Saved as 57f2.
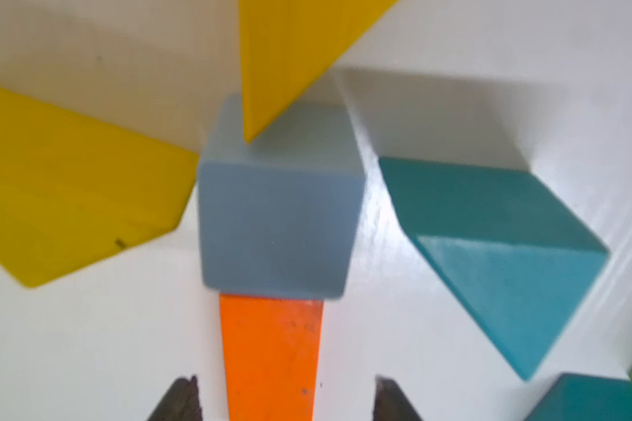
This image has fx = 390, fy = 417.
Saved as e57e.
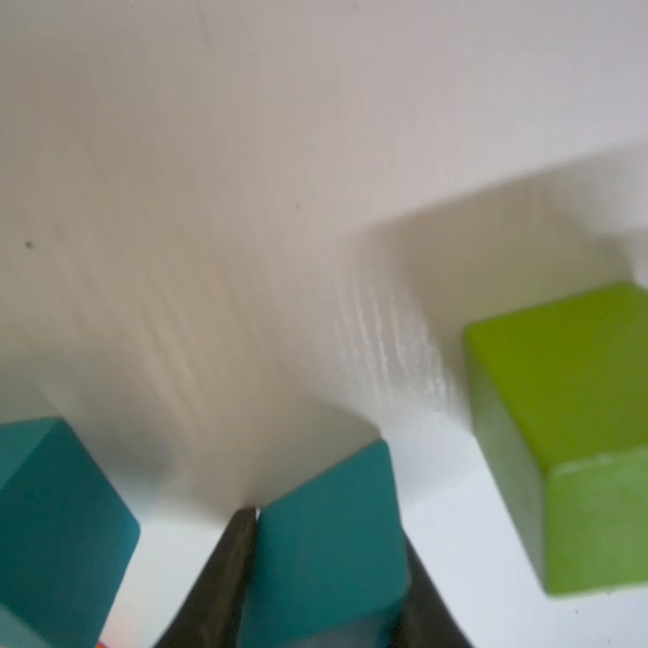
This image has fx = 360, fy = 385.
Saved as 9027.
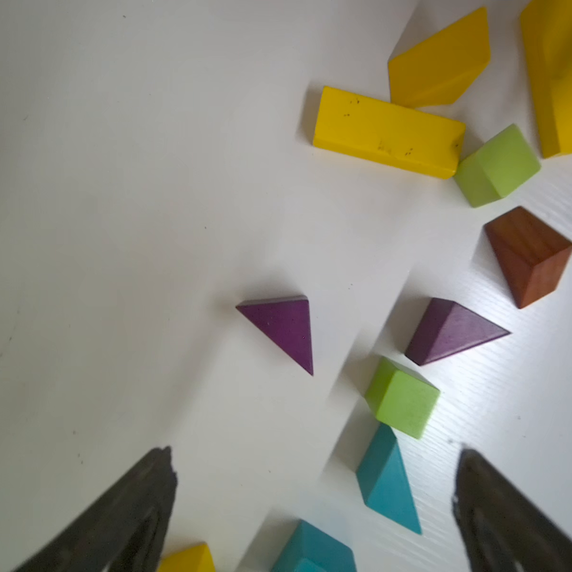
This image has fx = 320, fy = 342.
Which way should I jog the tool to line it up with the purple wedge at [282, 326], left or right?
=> left
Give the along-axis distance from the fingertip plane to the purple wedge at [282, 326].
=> 3.8 inches
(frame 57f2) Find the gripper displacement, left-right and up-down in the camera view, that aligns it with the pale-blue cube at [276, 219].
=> left: 0.1 inches, then up: 1.9 inches
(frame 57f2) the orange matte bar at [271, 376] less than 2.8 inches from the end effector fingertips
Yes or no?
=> yes
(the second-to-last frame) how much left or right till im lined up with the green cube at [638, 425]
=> right: 1.5 inches
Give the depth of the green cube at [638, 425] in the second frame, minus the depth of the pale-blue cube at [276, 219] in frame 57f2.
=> -1.2 inches
